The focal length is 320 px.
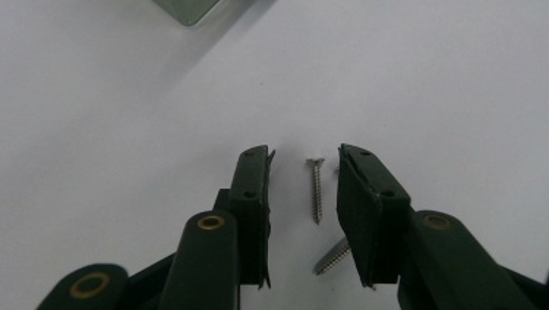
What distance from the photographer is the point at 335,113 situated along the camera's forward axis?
0.13 m

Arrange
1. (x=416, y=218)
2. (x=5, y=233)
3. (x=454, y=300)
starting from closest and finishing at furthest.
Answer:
(x=454, y=300) → (x=416, y=218) → (x=5, y=233)

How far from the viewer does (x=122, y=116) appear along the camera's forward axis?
121 mm

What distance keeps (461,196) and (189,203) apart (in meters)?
0.10

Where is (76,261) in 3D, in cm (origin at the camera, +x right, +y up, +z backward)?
(-7.0, -3.8, -11.1)

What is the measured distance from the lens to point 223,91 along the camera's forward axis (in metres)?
0.12

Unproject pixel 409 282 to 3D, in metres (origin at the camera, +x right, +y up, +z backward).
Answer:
(0.030, -0.028, -0.070)

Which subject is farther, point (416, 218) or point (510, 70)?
point (510, 70)

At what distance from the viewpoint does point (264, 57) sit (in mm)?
129

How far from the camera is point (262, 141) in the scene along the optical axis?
4.85 inches

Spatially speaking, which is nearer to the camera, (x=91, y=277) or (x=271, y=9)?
(x=91, y=277)

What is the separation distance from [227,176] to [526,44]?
0.462ft

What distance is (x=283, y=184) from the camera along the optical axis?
121 mm

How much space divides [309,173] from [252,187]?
0.160 ft

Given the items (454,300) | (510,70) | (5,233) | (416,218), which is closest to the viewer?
(454,300)

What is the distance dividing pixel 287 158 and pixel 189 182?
0.125 feet

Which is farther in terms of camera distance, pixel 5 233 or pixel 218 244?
pixel 5 233

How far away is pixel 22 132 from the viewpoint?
117mm

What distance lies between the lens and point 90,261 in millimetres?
112

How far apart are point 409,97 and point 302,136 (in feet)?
0.16

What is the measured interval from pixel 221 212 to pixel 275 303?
0.194 feet

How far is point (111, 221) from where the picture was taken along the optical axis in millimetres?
114

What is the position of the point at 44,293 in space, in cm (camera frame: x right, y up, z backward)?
(-8.0, -4.8, -10.9)
